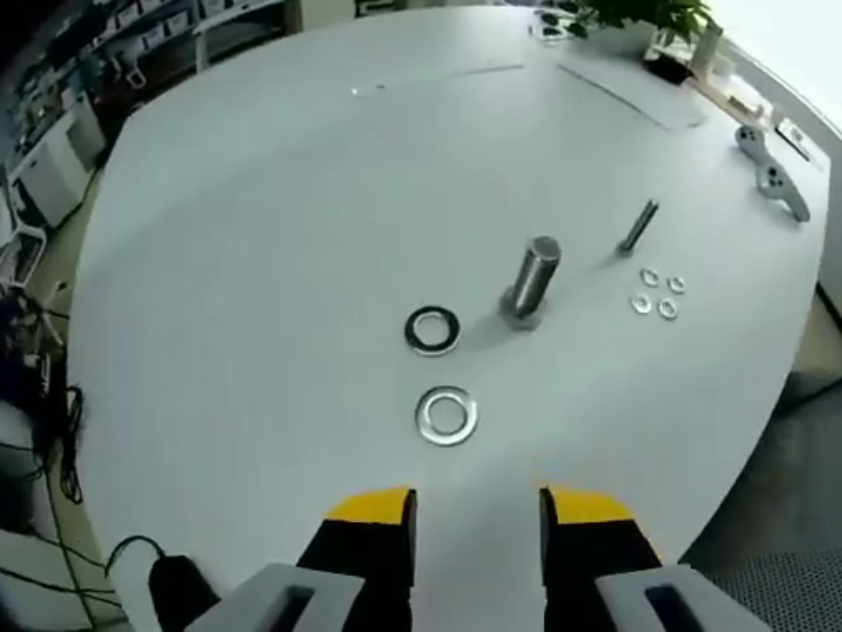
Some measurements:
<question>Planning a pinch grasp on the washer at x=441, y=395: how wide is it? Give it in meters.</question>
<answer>0.036m</answer>
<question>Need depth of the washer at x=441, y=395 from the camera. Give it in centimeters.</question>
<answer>20.8cm</answer>
